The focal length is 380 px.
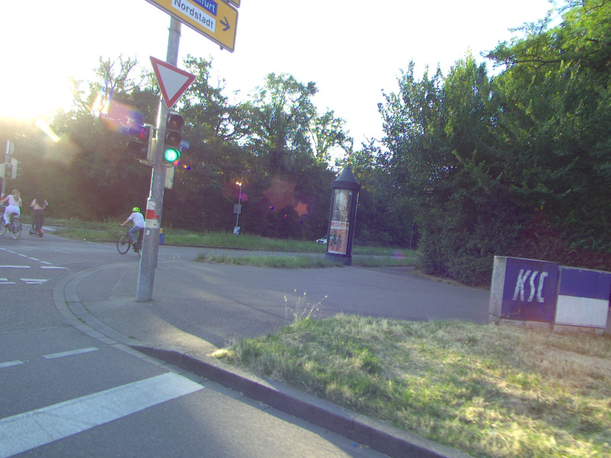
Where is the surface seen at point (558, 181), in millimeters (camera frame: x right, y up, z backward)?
(8897, 1619, -12718)

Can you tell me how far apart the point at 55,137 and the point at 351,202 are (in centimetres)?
3699

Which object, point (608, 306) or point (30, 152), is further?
point (30, 152)

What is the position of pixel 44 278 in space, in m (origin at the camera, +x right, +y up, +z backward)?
(-5.39, -0.99, -8.19)

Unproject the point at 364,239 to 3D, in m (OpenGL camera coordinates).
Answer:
(12.69, -2.26, -79.13)

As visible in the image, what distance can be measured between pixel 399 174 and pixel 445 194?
267 cm

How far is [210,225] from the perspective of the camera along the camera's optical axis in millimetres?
43777

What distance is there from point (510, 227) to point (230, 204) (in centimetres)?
3784

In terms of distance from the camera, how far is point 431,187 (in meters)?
16.1

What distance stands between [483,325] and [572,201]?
803cm

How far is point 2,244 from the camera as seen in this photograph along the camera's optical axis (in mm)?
13154

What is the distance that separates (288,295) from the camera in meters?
8.57

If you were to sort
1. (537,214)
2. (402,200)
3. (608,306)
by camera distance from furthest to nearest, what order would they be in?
(402,200)
(537,214)
(608,306)

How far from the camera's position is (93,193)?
41818 millimetres

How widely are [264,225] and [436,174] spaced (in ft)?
119

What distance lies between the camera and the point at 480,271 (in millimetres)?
14100

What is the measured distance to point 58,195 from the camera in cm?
3338

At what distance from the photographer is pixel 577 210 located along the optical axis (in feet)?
40.3

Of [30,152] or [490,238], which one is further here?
[30,152]

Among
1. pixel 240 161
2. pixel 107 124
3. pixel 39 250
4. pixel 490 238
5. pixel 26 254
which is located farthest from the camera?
pixel 240 161

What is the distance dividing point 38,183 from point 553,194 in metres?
42.3

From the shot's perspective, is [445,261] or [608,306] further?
[445,261]

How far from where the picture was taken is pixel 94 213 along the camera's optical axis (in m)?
37.1
